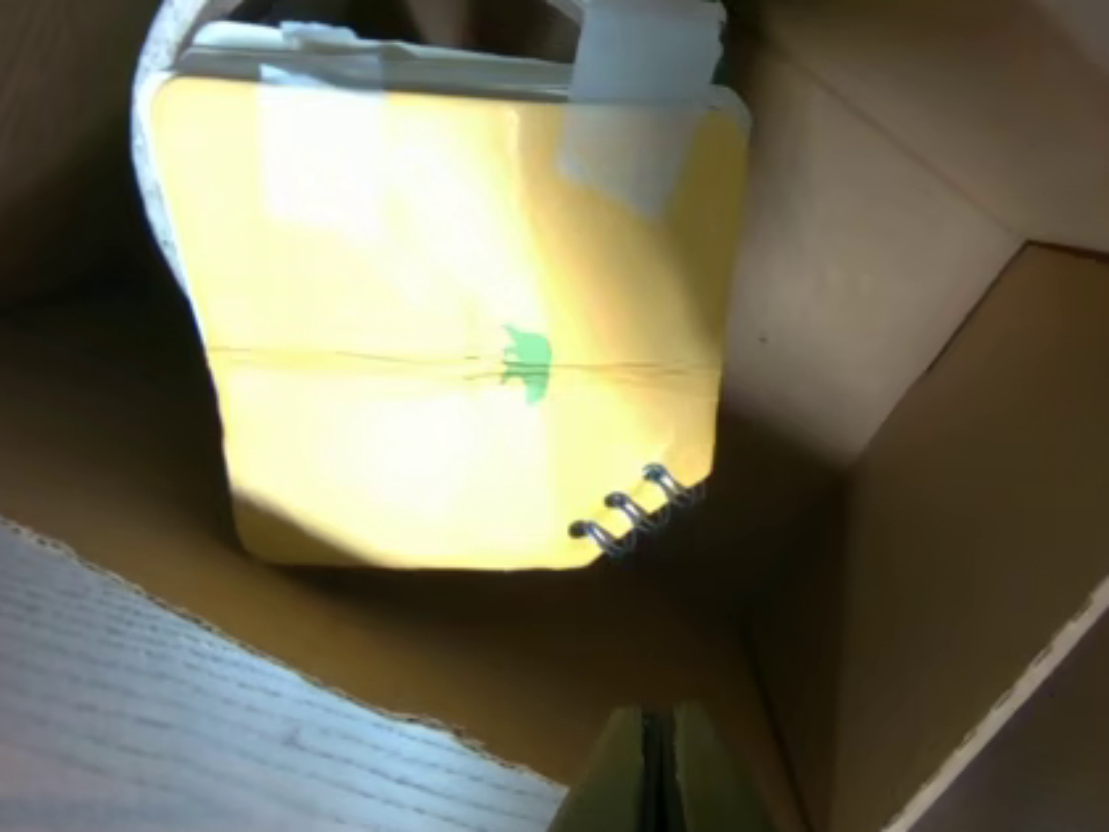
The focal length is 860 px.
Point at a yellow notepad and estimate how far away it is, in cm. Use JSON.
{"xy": [458, 310], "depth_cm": 12.9}
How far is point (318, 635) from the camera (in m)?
0.140
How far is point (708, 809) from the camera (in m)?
0.067
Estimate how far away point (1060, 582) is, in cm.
14.6
